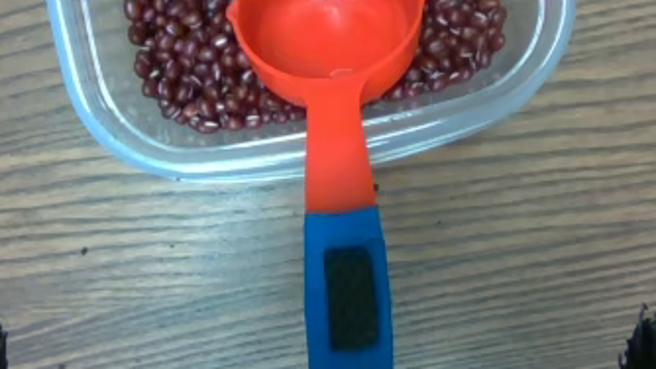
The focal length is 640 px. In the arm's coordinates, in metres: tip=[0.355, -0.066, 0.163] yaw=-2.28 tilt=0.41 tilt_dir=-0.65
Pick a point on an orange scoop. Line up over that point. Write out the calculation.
Orange scoop: pixel (327, 10)
Spot straight below the gripper: (327, 239)
Offset right in the image: about -0.002 m
Offset up in the image: about 0.071 m
Image right, in the arm's axes = (cos(yaw), sin(yaw)) = (cos(-2.28), sin(-2.28)) = (-0.651, -0.759)
Image up, in the arm's axes = (-sin(yaw), cos(yaw)) = (0.759, -0.651)
Move = offset right * image right + offset up * image up = -0.002 * (-0.651, -0.759) + 0.071 * (0.759, -0.651) = (0.055, -0.045) m
Target = tip + move = (0.355, -0.066) + (0.055, -0.045) = (0.410, -0.111) m
Length of the move = sqrt(0.055^2 + (-0.045)^2) = 0.071 m
Lined up before moving (within 0.02 m)? 0.071 >= 0.02, so no
